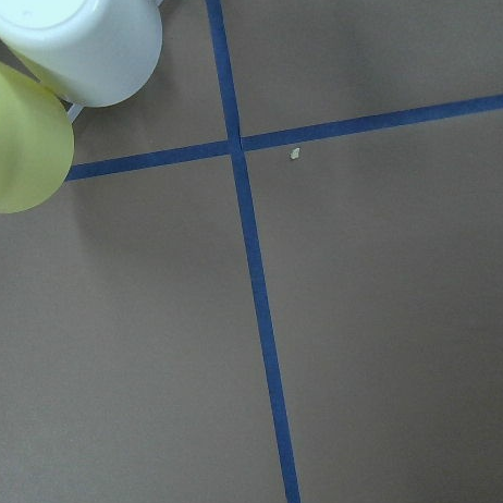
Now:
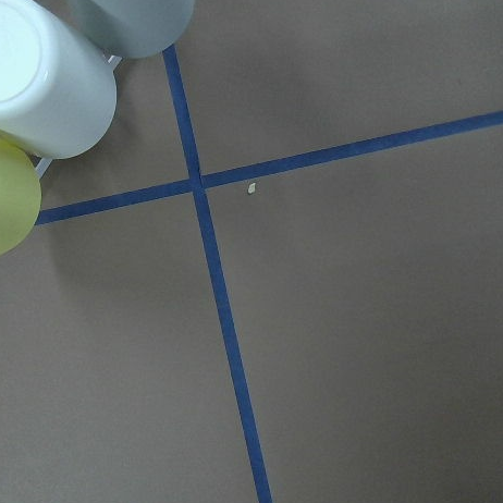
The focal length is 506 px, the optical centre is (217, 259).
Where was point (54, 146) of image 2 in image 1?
[93, 89]
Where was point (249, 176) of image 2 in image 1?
[293, 141]
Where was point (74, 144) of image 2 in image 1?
[114, 89]
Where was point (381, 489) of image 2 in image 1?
[412, 478]
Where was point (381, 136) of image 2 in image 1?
[438, 104]
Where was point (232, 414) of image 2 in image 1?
[260, 393]
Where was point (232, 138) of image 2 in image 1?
[277, 98]
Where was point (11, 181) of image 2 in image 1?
[45, 126]
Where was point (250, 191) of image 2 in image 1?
[294, 156]
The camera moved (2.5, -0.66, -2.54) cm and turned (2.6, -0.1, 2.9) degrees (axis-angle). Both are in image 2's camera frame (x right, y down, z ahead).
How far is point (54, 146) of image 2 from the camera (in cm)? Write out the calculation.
Match in image 1: (93, 89)
Lens distortion: small
Corrected for the turn = (93, 89) rotated by (-2.6, 0.1, -2.9) degrees = (88, 121)
Parallax in x = 88 - 54 = 34 px
Pixels from centre = 88 - 217 = -129 px
Depth = (focal length × move right - pixels from centre × move ahead) / parallax = (506 × 2.5 - (-129) × (-2.54)) / 34 = (1265 - 327.66) / 34 = 937.34 / 34 = 27.6 cm
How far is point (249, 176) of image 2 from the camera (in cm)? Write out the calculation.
Match in image 1: (293, 141)
Lens distortion: small
Corrected for the turn = (293, 141) rotated by (-2.6, 0.1, -2.9) degrees = (288, 161)
Parallax in x = 288 - 249 = 39 px
Pixels from centre = 288 - 217 = 71 px
Depth = (focal length × move right - pixels from centre × move ahead) / parallax = (506 × 2.5 - 71 × (-2.54)) / 39 = (1265 - (-180.34)) / 39 = 1445.34 / 39 = 37.1 cm
